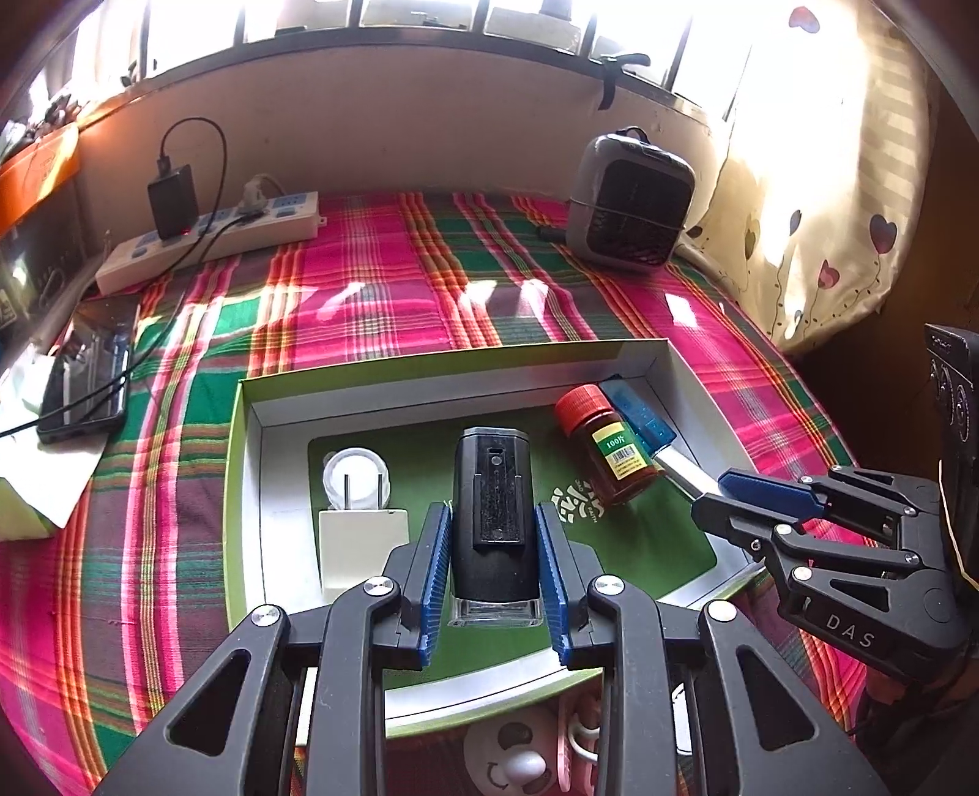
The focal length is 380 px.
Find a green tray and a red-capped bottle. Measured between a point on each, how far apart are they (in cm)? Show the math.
Green tray: pixel (647, 540), depth ≈ 16.9 cm
Red-capped bottle: pixel (606, 446), depth ≈ 16.5 cm
Offset across the image ≈ 5.5 cm
Depth offset = 16.9 − 16.5 = 0.4 cm
Straight-line distance = √(offset across the image² + depth offset²) = √(5.5² + 0.4²) = 5.5 cm
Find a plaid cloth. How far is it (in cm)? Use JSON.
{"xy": [416, 255], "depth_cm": 29.9}
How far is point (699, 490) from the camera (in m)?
0.159
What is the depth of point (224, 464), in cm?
15.4
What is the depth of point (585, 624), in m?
0.071
